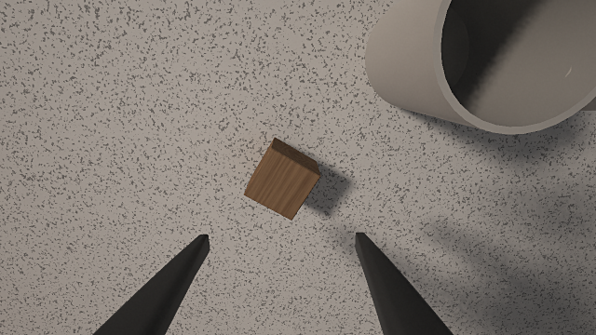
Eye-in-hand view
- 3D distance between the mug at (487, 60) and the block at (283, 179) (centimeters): 14
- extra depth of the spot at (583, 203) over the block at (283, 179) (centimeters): 5
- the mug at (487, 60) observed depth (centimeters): 17
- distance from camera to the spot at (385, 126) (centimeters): 21
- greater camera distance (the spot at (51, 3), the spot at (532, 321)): spot at (532, 321)
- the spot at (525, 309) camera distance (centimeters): 26
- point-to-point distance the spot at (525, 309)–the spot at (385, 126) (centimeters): 22
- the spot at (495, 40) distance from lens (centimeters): 17
